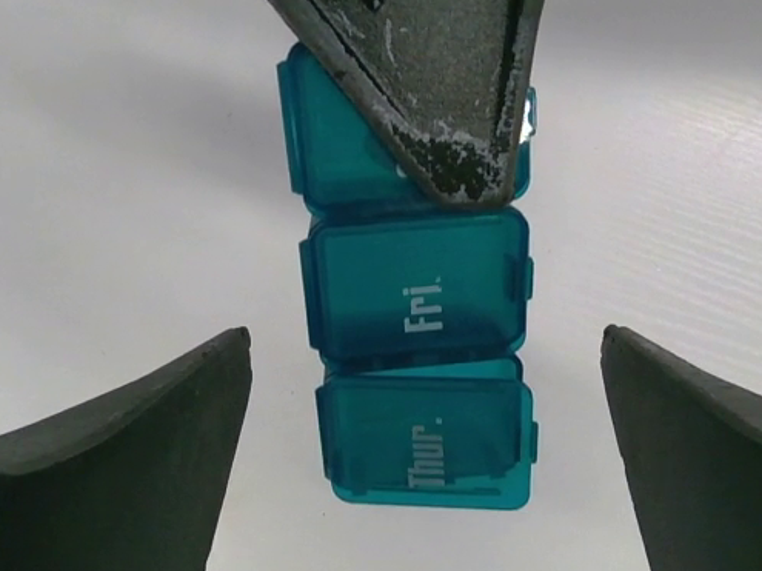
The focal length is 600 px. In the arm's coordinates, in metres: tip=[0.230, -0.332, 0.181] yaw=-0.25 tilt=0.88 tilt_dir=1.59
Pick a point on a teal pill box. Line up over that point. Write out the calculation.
Teal pill box: pixel (417, 302)
Going straight down, the gripper lands at: (427, 340)
Offset right in the image ≈ 0.013 m
Offset up in the image ≈ 0.014 m
Image right, in the arm's axes = (cos(yaw), sin(yaw)) = (cos(-0.25), sin(-0.25)) = (0.969, -0.247)
Image up, in the arm's axes = (-sin(yaw), cos(yaw)) = (0.247, 0.969)
Move = offset right · image right + offset up · image up = 0.013 · (0.969, -0.247) + 0.014 · (0.247, 0.969) = (0.016, 0.010) m
Goal = tip + move = (0.230, -0.332) + (0.016, 0.010) = (0.246, -0.322) m
Distance to move = √(0.016² + 0.010²) = 0.019 m
Lined up before moving (within 0.02 m)? 0.019 < 0.02, so yes
